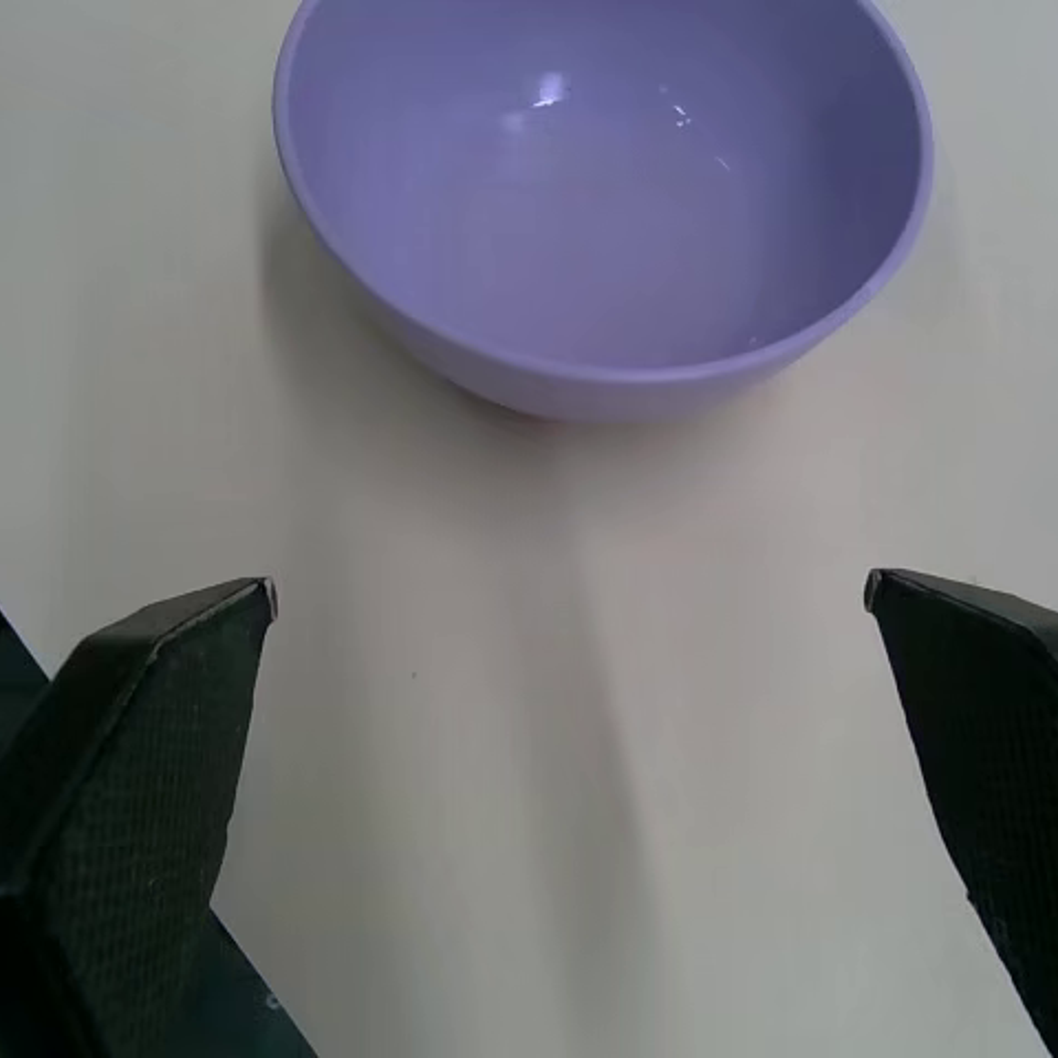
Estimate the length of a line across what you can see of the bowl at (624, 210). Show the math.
Physical size ≈ 12.2 cm
Opposite edges: (303, 210), (924, 210)
Size in the image = 924 - 303 = 621 px
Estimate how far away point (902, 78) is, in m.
0.193
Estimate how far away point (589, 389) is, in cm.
15.7
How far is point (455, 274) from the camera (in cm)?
21.5
